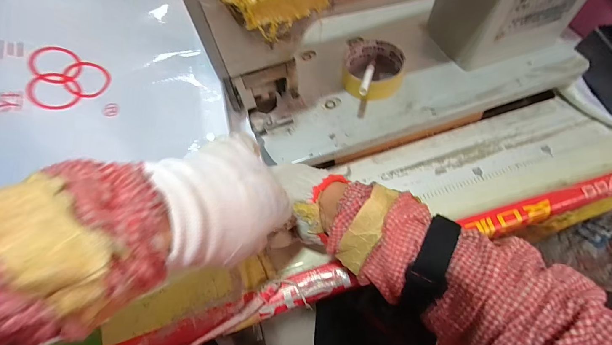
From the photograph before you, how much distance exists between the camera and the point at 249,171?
19.3 centimetres

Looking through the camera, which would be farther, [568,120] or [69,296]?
[568,120]

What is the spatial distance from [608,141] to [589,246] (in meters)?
0.408

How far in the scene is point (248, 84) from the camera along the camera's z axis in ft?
1.021

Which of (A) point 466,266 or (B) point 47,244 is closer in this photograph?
(B) point 47,244

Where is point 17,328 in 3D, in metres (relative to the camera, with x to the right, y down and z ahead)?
(-0.101, 0.055, 0.099)

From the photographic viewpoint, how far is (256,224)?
0.180m

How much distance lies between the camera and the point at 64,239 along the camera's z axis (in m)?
0.102

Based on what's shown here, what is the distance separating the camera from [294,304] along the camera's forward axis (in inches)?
12.13

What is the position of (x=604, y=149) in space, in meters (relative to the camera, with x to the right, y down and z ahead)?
(0.385, -0.030, 0.365)

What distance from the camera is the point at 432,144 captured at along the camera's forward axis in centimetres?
39.2

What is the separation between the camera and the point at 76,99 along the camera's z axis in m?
0.266

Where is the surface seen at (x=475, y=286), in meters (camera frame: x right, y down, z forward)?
(0.116, 0.078, 0.194)

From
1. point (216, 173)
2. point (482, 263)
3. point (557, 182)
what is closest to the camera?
point (216, 173)

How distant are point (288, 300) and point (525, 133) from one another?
38.7 cm

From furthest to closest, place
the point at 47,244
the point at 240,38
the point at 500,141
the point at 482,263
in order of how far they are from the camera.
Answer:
the point at 500,141 → the point at 240,38 → the point at 482,263 → the point at 47,244

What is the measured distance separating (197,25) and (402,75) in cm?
26.3

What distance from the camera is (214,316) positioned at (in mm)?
294

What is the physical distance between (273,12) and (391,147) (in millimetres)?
242

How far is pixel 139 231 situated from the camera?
11.8cm

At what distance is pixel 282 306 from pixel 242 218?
18.2cm

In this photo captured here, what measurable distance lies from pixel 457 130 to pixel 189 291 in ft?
1.312
